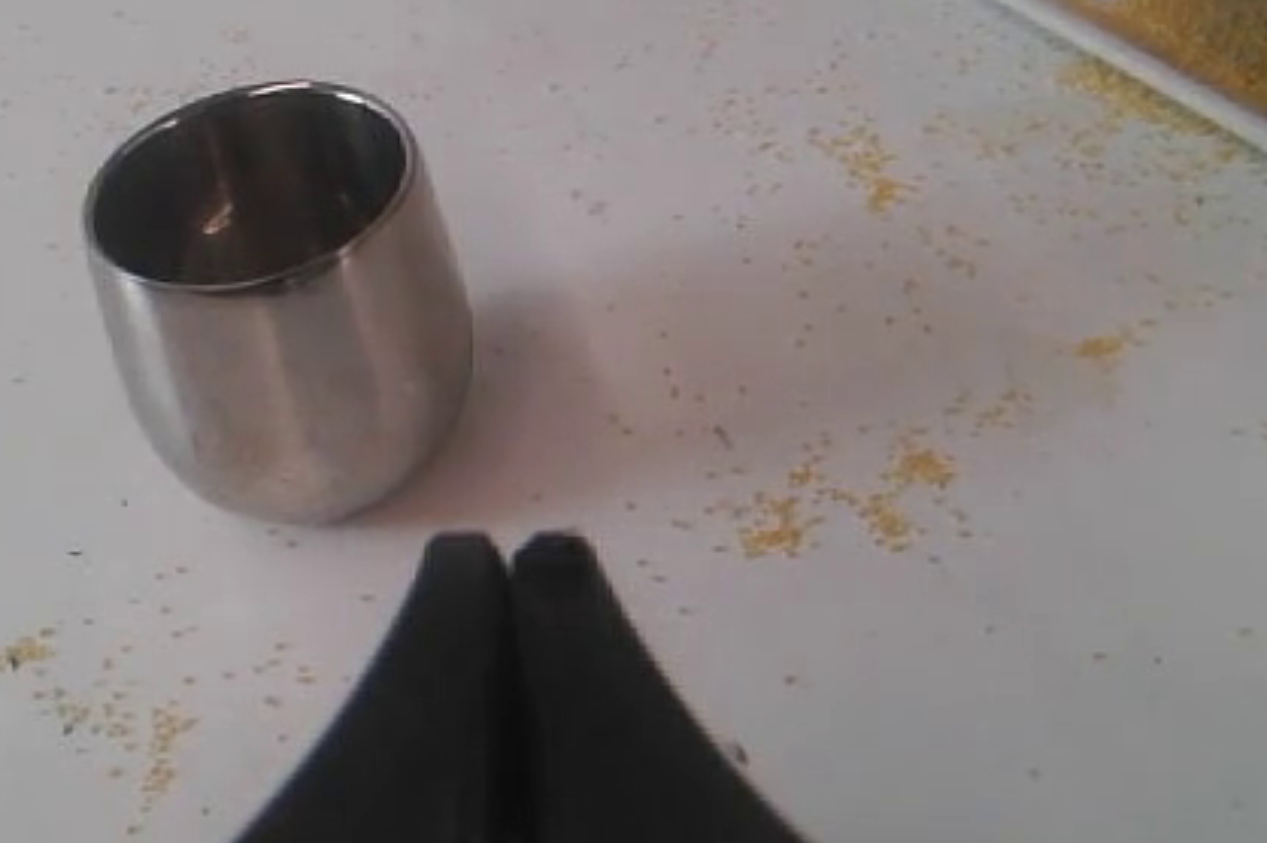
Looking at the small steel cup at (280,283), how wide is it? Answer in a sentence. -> For the small steel cup at (280,283), the width is 0.069 meters.
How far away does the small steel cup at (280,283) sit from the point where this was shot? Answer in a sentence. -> Along the camera's viewing axis, the small steel cup at (280,283) is 0.268 meters out.
